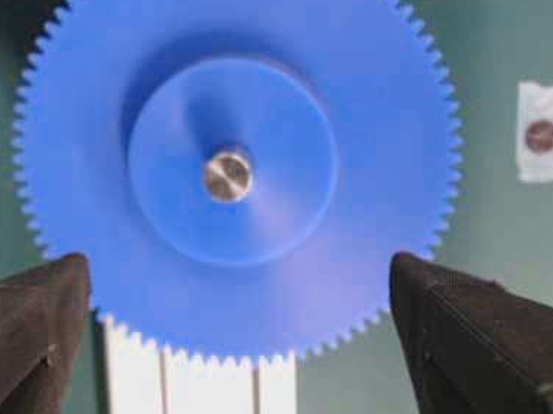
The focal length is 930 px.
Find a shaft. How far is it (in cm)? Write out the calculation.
Location: (228, 174)
Edge pixels: (221, 151), (234, 200)
Span in pixels = √((234 - 221)² + (200 - 151)²) = 51 px
Real span ≈ 1.3 cm
Distance from the camera = focal length · real span / span in pixels = 930 · 1.3 / 51 = 23.7 cm
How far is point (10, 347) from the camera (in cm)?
12.6
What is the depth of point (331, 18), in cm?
23.9
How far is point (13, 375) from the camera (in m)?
0.129
